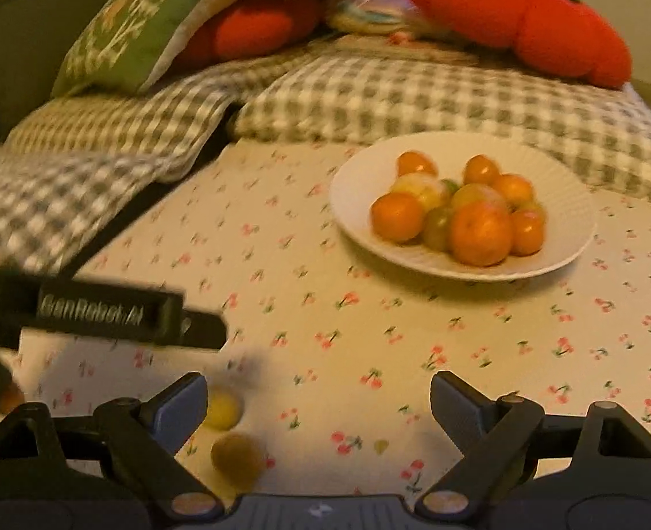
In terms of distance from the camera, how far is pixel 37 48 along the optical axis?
66.0 cm

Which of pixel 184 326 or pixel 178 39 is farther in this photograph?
pixel 178 39

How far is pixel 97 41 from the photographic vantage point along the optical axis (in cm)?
52.2

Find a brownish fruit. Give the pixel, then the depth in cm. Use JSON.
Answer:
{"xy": [239, 455], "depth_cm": 19.9}

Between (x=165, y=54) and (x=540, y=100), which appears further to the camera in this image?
(x=165, y=54)

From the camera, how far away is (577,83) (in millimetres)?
459

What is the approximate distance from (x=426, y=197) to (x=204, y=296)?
0.182 metres

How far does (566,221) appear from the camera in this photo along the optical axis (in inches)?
11.42

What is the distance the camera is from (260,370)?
0.855 feet

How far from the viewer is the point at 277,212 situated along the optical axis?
39.4cm

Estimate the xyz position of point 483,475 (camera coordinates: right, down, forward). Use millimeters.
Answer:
(27, 35, 62)

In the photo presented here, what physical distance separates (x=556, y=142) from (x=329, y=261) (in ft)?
0.897

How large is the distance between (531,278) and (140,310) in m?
0.267

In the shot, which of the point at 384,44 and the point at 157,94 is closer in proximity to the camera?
the point at 157,94

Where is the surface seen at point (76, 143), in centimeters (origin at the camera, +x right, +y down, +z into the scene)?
(-37.4, -18.6, 54.7)

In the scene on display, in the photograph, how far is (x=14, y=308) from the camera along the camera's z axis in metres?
0.107

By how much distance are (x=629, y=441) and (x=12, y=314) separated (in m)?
0.167

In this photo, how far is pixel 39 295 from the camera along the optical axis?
0.114 metres
